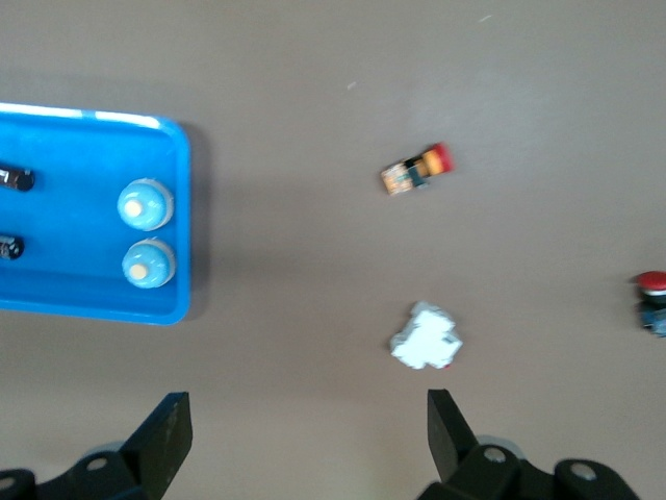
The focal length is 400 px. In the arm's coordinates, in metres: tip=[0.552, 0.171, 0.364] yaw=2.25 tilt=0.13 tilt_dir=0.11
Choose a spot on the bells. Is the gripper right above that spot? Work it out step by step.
Bells: at (143, 203)
Spot straight below the gripper: (344, 233)
Offset right in the image ~ -0.240 m
Offset up in the image ~ 0.046 m
Image right, in the arm's axes = (cos(yaw), sin(yaw)) = (cos(2.25), sin(2.25)) = (-0.628, 0.778)
Image up, in the arm's axes = (-sin(yaw), cos(yaw)) = (-0.778, -0.628)
Move = offset right * image right + offset up * image up = -0.240 * (-0.628, 0.778) + 0.046 * (-0.778, -0.628) = (0.115, -0.216) m
Goal = tip + move = (0.552, 0.171) + (0.115, -0.216) = (0.667, -0.045) m
Length of the move = sqrt(0.115**2 + (-0.216)**2) = 0.245 m
Lined up (within 0.02 m)? 0.245 >= 0.02, so no
